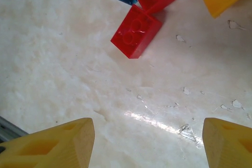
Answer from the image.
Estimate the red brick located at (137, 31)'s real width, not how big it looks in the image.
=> 36 mm.
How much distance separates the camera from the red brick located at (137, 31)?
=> 192 mm.
